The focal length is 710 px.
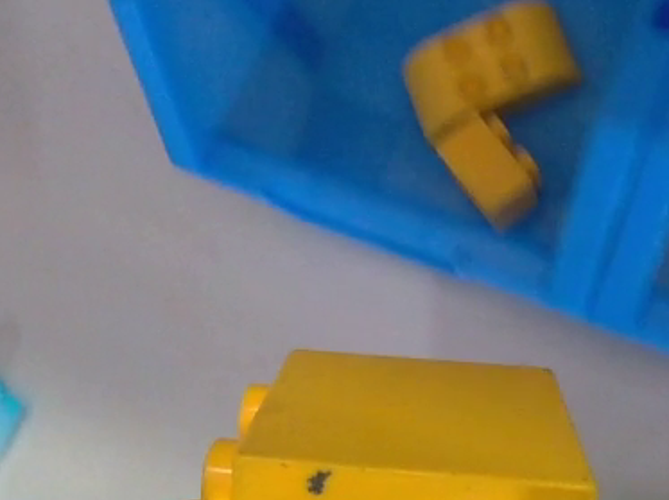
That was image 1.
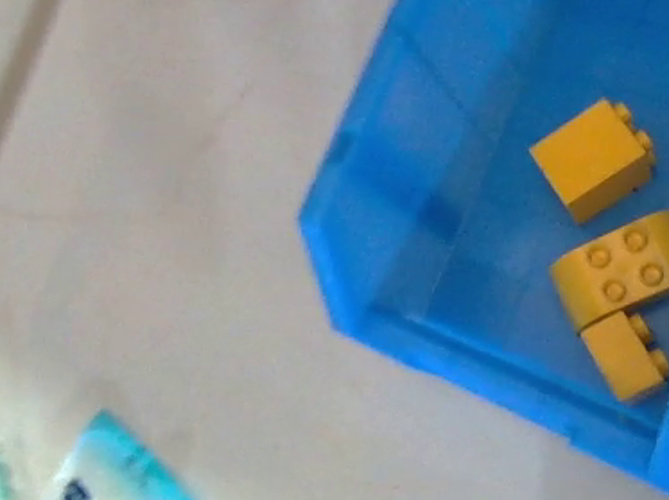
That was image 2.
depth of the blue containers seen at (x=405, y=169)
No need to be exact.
11 in
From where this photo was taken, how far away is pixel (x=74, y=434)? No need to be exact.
17 in
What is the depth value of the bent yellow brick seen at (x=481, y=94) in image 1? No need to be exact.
10 in
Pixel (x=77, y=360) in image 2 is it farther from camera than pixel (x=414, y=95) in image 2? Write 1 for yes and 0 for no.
1
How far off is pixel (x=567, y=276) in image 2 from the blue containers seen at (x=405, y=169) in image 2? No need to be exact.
3 in
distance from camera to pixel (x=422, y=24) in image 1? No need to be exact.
11 in
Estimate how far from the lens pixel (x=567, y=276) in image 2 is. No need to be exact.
12 in
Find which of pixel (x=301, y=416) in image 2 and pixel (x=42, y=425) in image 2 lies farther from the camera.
pixel (x=42, y=425) in image 2
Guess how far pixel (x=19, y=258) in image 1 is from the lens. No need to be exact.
14 in
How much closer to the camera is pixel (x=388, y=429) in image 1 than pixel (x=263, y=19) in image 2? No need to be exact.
14 in
